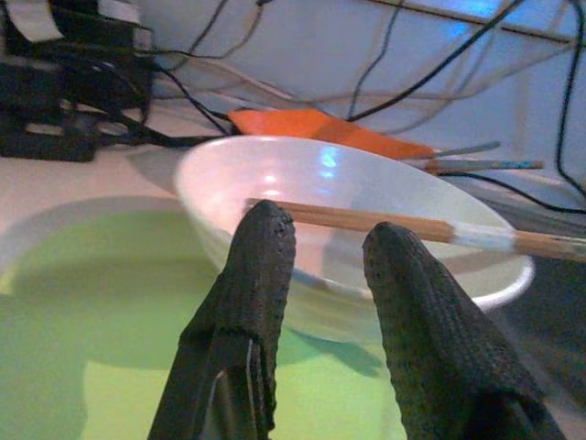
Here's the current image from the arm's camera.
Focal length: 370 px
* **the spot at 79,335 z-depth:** 16.6 centimeters
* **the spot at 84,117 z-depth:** 36.0 centimeters
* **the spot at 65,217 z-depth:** 26.1 centimeters
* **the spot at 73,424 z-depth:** 13.4 centimeters
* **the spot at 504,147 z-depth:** 50.8 centimeters
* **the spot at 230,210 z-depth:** 20.4 centimeters
